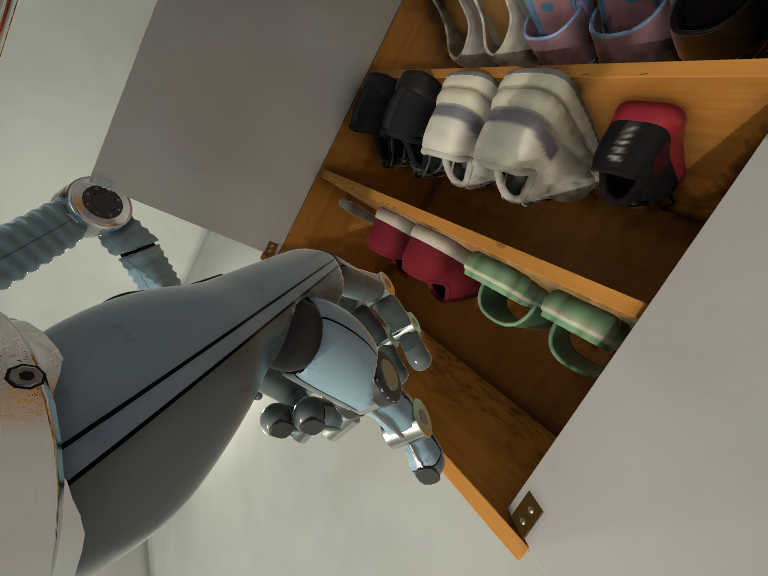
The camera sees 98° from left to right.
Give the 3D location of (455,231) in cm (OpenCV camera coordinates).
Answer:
(8.9, -7.0, 41.3)

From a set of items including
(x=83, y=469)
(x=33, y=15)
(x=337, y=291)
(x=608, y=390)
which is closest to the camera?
(x=83, y=469)

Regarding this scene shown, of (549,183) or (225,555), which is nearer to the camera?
(549,183)

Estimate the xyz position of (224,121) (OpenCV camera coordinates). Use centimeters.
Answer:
(-27.7, -29.0, 57.7)

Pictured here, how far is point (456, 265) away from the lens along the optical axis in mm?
492

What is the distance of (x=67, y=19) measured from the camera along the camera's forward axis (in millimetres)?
1443

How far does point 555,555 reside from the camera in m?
0.234

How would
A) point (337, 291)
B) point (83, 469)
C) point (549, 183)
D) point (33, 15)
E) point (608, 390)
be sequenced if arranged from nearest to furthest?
point (83, 469)
point (337, 291)
point (608, 390)
point (549, 183)
point (33, 15)

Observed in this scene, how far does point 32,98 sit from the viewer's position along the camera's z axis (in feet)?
4.865

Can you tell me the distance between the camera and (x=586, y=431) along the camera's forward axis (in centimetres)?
25.5

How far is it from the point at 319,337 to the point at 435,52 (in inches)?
31.80

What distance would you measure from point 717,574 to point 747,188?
0.781ft

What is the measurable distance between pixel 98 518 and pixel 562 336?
0.508m

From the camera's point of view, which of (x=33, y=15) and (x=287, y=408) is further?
(x=33, y=15)

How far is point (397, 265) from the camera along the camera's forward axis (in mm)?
649

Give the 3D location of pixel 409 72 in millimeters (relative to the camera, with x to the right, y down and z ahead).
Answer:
(40, -336, 518)

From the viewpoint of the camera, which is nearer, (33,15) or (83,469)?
(83,469)

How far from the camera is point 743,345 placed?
7.64 inches

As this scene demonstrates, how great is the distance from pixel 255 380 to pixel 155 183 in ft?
2.109

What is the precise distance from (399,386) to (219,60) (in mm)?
640

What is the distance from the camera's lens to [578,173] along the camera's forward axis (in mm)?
459

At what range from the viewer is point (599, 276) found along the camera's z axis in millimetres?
569

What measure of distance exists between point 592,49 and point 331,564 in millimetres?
1206
